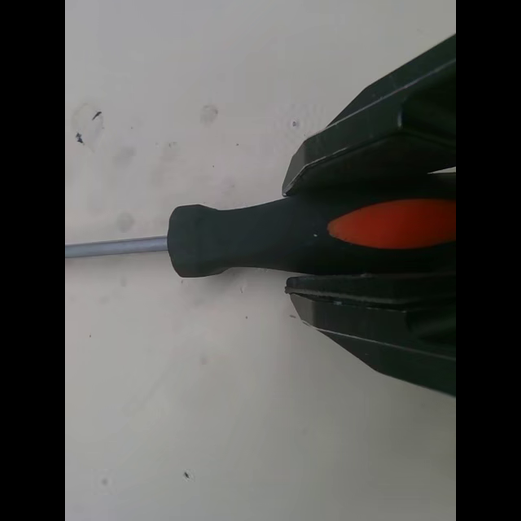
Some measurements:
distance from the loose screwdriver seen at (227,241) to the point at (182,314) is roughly 0.04 m
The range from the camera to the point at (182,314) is 0.11 m.
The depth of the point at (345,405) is 0.09 m.
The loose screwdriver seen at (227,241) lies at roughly 0.09 m from the camera.
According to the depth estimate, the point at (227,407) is 0.11 m from the camera.
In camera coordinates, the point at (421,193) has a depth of 0.07 m.
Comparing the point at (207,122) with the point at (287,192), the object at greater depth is the point at (207,122).
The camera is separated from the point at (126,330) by 0.12 m.
